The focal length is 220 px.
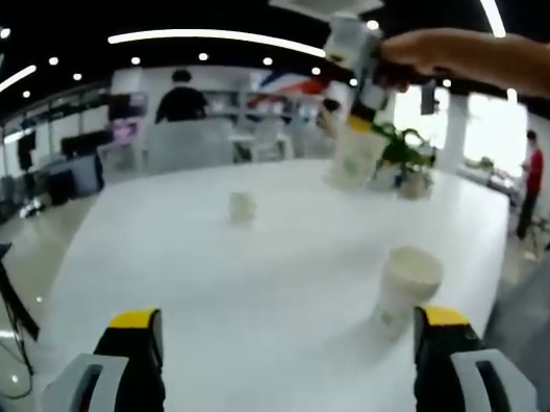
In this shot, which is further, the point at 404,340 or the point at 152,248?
the point at 152,248

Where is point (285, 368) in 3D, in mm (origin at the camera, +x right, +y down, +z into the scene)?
(10, 172, 190)

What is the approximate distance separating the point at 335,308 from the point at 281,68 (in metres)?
6.131

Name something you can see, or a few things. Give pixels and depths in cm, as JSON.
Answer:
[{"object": "white table", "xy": [270, 304], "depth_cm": 28.6}, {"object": "potted plant", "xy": [407, 153], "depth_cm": 73.1}]

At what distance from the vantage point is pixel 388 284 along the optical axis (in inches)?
8.13

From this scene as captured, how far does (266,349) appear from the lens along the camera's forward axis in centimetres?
21.5

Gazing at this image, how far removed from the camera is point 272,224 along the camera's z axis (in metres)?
0.519

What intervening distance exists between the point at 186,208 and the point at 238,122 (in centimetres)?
493.2

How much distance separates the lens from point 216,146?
3.711 feet

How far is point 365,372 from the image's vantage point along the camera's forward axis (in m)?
0.176

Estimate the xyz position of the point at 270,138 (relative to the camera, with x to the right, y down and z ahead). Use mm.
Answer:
(-68, -942, 3027)

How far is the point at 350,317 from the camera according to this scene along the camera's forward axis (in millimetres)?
258

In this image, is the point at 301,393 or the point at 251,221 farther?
the point at 251,221

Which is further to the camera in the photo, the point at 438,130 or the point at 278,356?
the point at 438,130

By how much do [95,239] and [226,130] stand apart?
0.906 m

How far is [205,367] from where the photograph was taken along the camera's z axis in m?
0.184

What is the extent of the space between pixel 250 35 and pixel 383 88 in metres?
3.953

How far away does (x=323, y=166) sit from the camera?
1209 mm
